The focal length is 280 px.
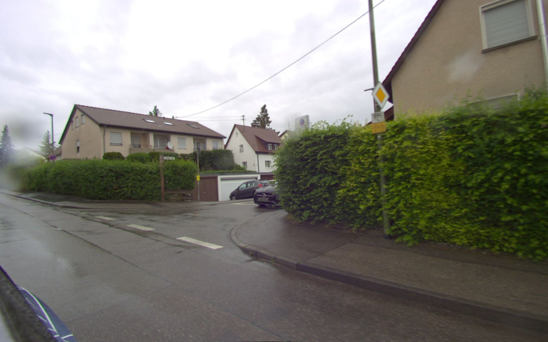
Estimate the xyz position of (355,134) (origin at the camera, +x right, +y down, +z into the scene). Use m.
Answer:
(1.91, -0.76, 6.35)

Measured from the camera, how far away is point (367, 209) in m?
5.89

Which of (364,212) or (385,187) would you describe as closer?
(385,187)

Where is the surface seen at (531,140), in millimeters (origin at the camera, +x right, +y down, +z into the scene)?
(3852, -423, 4197)

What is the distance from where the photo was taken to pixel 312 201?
710cm

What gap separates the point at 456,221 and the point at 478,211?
0.36 m

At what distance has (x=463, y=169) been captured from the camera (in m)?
4.81

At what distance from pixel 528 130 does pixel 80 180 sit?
19.5 m

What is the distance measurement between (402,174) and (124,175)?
14859 mm

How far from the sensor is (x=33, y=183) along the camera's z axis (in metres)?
26.0

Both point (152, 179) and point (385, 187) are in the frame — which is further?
point (152, 179)

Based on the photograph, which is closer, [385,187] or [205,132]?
[385,187]

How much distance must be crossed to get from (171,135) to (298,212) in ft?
93.5

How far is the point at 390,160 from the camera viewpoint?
18.8ft

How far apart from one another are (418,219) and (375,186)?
3.43ft

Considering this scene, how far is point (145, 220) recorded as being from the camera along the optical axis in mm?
15927

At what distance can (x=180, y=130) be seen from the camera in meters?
36.0

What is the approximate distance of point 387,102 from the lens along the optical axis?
227 inches

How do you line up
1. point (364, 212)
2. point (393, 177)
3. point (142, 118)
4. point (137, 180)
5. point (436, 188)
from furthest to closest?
point (142, 118)
point (137, 180)
point (364, 212)
point (393, 177)
point (436, 188)

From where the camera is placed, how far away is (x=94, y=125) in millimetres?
28220

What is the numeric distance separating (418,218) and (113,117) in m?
33.9

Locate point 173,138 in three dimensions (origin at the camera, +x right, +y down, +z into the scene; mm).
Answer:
(-11300, -3617, 33292)

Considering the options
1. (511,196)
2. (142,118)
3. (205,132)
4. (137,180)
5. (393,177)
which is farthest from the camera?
(205,132)
